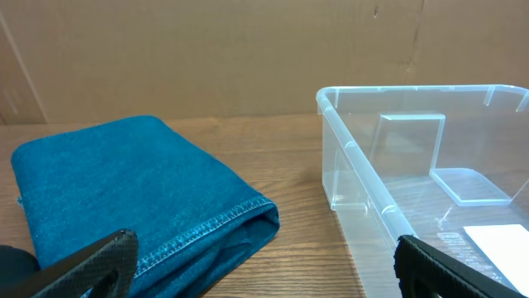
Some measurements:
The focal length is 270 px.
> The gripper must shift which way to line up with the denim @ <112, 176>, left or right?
The answer is left.
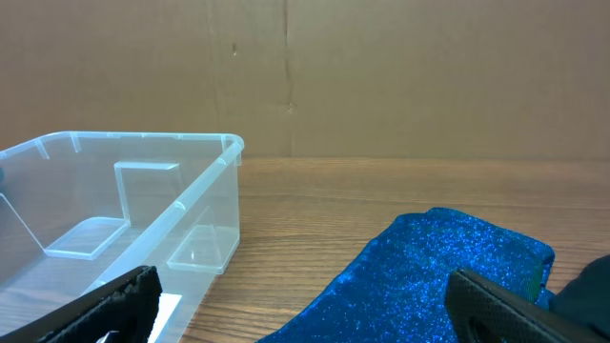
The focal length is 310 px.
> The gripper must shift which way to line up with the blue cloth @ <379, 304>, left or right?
The answer is right.
